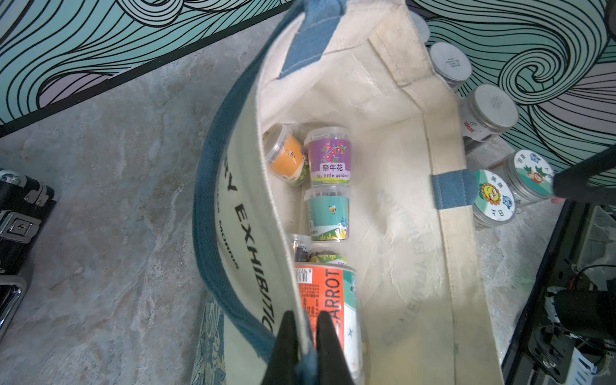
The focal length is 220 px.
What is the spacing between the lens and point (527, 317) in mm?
353

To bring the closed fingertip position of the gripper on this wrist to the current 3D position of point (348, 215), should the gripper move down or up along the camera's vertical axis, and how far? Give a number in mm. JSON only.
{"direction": "up", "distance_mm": 25}

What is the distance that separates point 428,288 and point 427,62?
23.3 cm

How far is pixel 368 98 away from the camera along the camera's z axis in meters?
0.249

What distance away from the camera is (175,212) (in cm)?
30.1

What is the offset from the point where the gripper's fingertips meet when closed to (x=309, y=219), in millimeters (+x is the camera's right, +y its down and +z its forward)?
(7, -19, 208)

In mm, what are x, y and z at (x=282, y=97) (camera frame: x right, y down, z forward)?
(-17, -72, 167)

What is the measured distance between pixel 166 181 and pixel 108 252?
0.348ft

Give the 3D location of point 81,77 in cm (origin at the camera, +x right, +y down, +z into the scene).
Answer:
(-35.3, -17.6, 34.1)

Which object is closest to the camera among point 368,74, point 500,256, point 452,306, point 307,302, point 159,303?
point 307,302

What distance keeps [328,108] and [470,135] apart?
29.5cm

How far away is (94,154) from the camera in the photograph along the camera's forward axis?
30.7cm

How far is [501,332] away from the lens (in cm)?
33.7

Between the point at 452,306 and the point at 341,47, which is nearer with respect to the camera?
the point at 341,47

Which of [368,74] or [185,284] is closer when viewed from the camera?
[368,74]

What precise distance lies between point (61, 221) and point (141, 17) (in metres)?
0.314

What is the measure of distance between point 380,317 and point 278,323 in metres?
0.222

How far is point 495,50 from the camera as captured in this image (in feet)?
1.587

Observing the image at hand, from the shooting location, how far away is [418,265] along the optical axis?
0.898 feet

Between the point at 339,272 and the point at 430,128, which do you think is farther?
the point at 430,128

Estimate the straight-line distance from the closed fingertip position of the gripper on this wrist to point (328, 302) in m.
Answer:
0.089

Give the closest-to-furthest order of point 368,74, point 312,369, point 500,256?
point 312,369 < point 368,74 < point 500,256

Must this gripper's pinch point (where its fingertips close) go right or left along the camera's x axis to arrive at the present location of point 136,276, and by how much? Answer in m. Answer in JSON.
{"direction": "left", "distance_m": 0.210}

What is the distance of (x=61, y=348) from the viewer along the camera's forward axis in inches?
9.24

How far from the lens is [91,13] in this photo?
0.307 metres

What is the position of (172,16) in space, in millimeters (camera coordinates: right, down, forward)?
(-231, -296, 378)

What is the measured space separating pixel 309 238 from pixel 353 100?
169 millimetres
